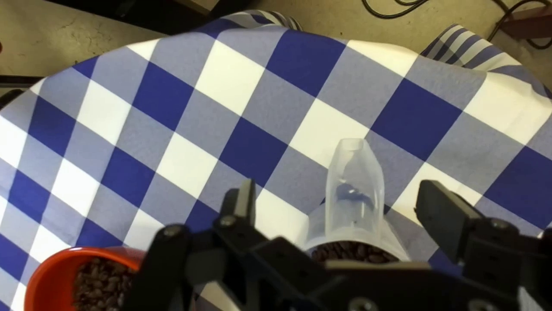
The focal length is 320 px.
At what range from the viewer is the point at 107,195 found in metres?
0.30

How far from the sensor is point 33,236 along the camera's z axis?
332 mm

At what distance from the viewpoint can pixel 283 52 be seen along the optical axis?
0.760ft

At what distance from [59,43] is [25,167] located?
3.827 ft

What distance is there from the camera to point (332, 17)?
93.1cm

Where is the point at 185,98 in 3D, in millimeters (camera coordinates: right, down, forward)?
(-74, -47, 258)

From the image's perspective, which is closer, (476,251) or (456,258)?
(476,251)

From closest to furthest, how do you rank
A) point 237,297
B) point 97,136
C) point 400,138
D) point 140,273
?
point 140,273 → point 237,297 → point 400,138 → point 97,136

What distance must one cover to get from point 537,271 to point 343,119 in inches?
5.65

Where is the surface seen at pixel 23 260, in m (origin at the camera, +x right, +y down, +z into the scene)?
(-0.274, 0.114, 0.343)

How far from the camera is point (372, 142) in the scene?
0.23m

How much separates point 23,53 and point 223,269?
1583 mm

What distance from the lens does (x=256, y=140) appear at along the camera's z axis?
0.25 meters

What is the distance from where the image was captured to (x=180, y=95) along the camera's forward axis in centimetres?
25.9

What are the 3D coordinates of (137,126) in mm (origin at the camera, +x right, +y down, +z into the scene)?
(-120, -25, 274)

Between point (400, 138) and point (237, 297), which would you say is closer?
point (237, 297)

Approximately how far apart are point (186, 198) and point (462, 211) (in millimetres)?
216

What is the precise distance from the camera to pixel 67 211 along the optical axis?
12.34 inches

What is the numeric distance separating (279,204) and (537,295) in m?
0.17

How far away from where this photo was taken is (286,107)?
240 millimetres

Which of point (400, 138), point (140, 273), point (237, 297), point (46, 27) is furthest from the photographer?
point (46, 27)

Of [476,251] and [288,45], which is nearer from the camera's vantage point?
[476,251]

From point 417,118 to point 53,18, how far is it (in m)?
1.45
